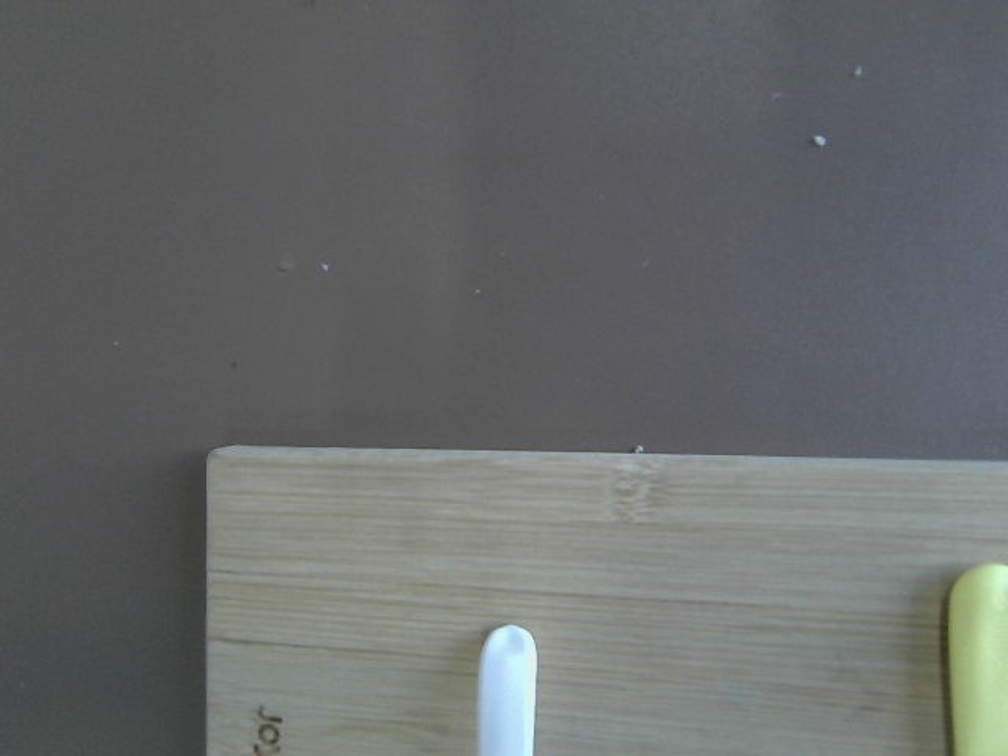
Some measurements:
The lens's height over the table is 0.239 metres.
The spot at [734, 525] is 0.017 metres above the table.
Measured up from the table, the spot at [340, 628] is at 0.019 metres.
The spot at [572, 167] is 0.000 metres above the table.
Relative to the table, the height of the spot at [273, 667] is 0.019 metres.
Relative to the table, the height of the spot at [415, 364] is 0.000 metres.
